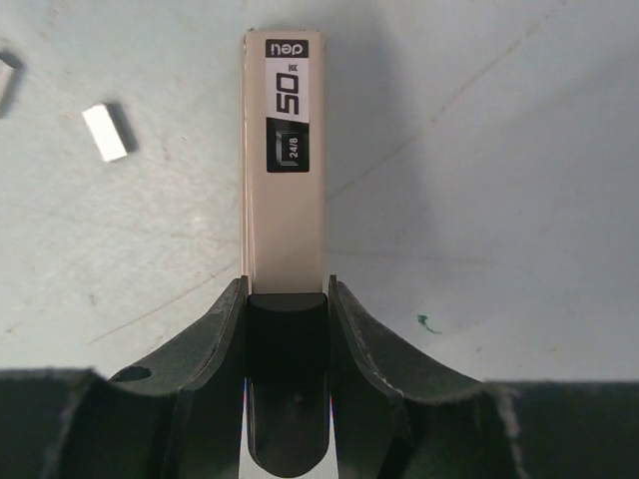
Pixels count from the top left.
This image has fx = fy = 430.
### depth from camera for the spot located at column 105, row 131
Its depth is about 0.179 meters.

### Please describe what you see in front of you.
My dark gripper is at the bottom of the view, with a long beige stapler lined up between its fingers. The stapler has a black and white label and rests over a pale grey, slightly marked surface. A small white block lies to the left, with part of another small object at the left edge.

### The beige stapler located at column 285, row 151 and point column 227, row 350: which is further from the camera?
I'd go with the beige stapler located at column 285, row 151.

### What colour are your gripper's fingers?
Black.

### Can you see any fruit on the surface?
No, there isn't any.

